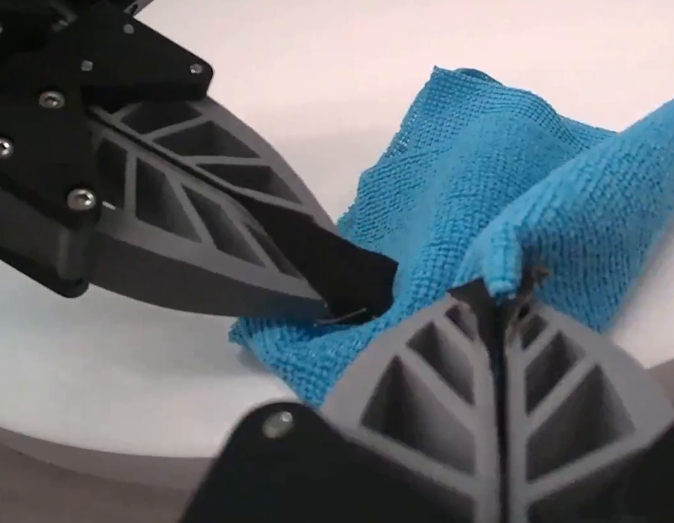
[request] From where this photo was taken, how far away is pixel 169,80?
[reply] 6.1 in
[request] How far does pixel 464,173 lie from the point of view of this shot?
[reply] 6.8 in
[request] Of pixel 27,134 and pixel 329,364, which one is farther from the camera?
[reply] pixel 329,364
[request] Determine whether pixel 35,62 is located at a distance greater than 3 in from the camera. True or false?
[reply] true
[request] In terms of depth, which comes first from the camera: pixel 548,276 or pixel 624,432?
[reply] pixel 624,432
